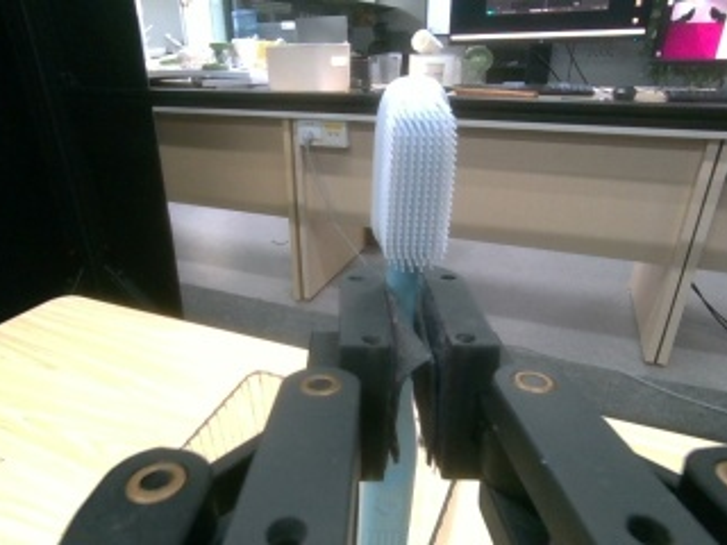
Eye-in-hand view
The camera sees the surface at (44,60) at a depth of 1.14 m.
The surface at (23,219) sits 1.25 m from the camera.
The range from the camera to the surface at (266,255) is 2.22 m.
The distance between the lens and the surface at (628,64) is 1.52 m.
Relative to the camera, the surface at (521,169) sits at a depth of 1.34 m.
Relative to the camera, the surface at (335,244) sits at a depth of 1.82 m.
